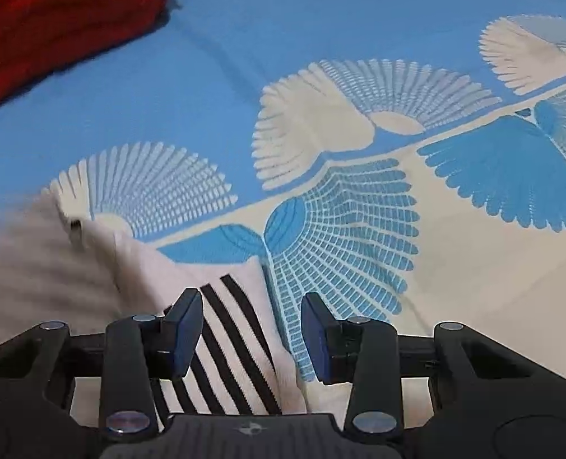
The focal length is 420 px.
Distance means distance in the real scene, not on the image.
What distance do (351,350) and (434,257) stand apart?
214 millimetres

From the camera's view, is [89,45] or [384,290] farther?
[89,45]

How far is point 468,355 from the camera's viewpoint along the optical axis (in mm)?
84

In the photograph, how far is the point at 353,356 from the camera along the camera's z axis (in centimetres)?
9.4

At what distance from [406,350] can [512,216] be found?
0.844 feet

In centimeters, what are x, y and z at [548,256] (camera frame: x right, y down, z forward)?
(19.9, 2.3, 26.7)

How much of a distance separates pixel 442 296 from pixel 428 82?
244 millimetres

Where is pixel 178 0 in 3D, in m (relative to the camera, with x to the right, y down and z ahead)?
(-0.187, -0.420, 0.669)

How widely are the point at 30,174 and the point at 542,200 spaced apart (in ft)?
1.779

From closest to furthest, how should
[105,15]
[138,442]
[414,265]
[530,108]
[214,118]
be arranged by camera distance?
[138,442] < [414,265] < [530,108] < [214,118] < [105,15]

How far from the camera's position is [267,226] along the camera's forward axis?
33.5cm

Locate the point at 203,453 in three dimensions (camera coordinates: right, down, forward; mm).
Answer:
(-11, 32, 52)

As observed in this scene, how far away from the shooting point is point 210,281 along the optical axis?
0.302 metres

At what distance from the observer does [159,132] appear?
43.8cm

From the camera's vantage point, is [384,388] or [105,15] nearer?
[384,388]

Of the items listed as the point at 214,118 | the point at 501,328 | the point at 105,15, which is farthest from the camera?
the point at 105,15

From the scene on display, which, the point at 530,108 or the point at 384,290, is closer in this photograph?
the point at 384,290

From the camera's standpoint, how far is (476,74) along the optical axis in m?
0.400

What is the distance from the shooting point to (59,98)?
1.788 ft

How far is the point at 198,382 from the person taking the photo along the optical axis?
251mm

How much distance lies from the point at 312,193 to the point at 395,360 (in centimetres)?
27.0

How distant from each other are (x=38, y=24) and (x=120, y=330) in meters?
0.640

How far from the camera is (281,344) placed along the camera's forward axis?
26.1 centimetres
